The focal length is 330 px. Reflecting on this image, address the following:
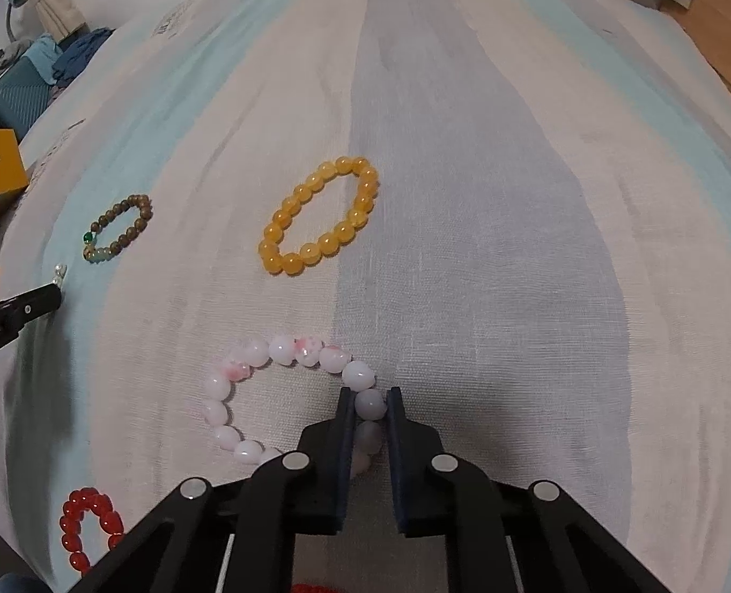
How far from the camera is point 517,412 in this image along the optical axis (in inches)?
4.81

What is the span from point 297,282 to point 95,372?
140 mm

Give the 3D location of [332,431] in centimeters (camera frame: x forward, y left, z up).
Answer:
(9.4, 1.0, -4.1)

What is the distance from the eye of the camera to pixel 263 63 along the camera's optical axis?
0.29m

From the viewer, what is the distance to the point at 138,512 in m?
0.11

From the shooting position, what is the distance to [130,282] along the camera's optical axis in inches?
6.55

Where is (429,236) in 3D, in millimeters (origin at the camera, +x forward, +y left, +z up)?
(160, -32, 30)

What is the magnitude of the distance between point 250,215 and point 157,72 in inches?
17.43

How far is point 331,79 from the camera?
0.803 ft

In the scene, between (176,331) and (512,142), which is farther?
(512,142)

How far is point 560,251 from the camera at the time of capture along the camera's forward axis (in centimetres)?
15.1

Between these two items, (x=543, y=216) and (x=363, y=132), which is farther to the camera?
(x=363, y=132)

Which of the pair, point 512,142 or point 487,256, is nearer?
point 487,256

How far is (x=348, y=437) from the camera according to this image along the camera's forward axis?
92 mm

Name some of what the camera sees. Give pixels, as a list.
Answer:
- red bead bracelet (89, 526)
- bag (27, 84)
- yellow bead bracelet (322, 215)

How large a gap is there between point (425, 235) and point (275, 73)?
0.25 metres

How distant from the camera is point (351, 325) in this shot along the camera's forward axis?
0.472 feet

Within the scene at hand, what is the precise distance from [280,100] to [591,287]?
0.860 ft
